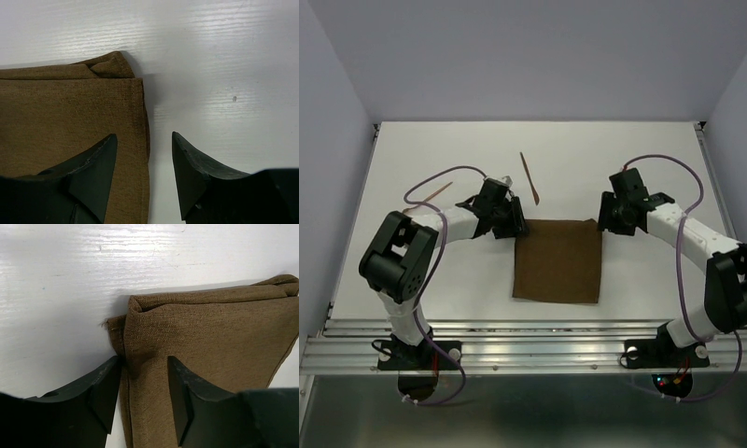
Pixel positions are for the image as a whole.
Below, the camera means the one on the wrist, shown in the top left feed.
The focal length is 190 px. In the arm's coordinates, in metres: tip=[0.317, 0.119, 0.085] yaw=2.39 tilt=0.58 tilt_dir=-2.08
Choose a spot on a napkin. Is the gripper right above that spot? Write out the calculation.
Napkin: at (60, 112)
Going straight down, the gripper lands at: (153, 114)
Gap right in the image ≈ -0.102 m
Gap up in the image ≈ 0.004 m
Image right, in the arm's axes = (cos(yaw), sin(yaw)) = (cos(2.39), sin(2.39)) = (-0.731, 0.683)
Image up, in the arm's axes = (-sin(yaw), cos(yaw)) = (-0.683, -0.731)
Move = gap right × image right + gap up × image up = -0.102 × (-0.731, 0.683) + 0.004 × (-0.683, -0.731) = (0.072, -0.073) m
Goal = tip + move = (0.317, 0.119) + (0.072, -0.073) = (0.389, 0.046) m
Distance to move = √(0.072² + (-0.073)²) = 0.103 m
Lined up (within 0.02 m)? 0.103 ≥ 0.02, so no
